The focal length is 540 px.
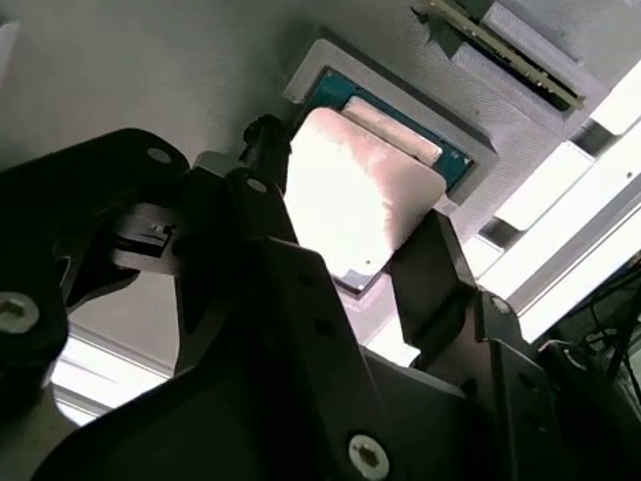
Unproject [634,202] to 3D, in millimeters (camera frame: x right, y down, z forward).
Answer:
(99, -12, 170)

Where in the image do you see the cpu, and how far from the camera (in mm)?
[356, 198], 147 mm

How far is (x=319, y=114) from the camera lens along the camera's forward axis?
5.32 inches

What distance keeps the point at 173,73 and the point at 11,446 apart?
10.8 centimetres

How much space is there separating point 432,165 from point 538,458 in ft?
0.27

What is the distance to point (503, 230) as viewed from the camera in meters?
0.18

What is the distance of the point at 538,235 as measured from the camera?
0.18m

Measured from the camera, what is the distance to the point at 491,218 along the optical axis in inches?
6.84

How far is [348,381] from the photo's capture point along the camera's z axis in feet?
0.25

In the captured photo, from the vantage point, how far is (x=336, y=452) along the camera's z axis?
65 mm

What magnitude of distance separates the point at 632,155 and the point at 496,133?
0.04 m

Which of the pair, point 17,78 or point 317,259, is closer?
point 317,259

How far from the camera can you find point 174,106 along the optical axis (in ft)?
0.49

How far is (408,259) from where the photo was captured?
0.15m

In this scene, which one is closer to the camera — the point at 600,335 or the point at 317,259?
the point at 317,259

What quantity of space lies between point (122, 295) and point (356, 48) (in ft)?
0.38

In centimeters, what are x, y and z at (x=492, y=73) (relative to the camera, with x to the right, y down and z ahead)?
(3.8, -3.7, 11.9)
